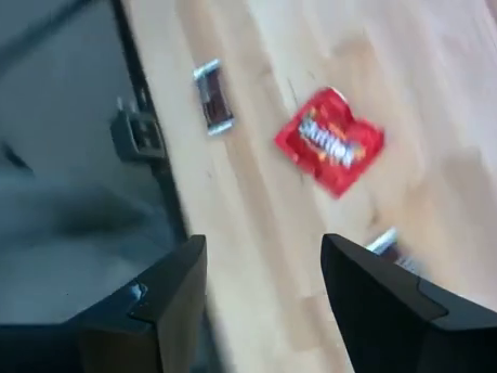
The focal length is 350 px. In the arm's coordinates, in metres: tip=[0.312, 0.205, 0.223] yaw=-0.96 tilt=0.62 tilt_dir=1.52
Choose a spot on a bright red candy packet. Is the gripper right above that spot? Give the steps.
Bright red candy packet: at (331, 142)
Where the gripper would land: (379, 216)
Error right in the image ~ -0.038 m
Error up in the image ~ 0.064 m
Image right, in the arm's axes = (cos(yaw), sin(yaw)) = (cos(-0.96), sin(-0.96)) = (0.574, -0.819)
Image up, in the arm's axes = (-sin(yaw), cos(yaw)) = (0.819, 0.574)
Move = error right * image right + error up * image up = -0.038 * (0.574, -0.819) + 0.064 * (0.819, 0.574) = (0.031, 0.068) m
Goal = tip + move = (0.312, 0.205) + (0.031, 0.068) = (0.343, 0.273) m
Distance to move = sqrt(0.031**2 + 0.068**2) = 0.075 m
Lined up (within 0.02 m)? 0.075 >= 0.02, so no
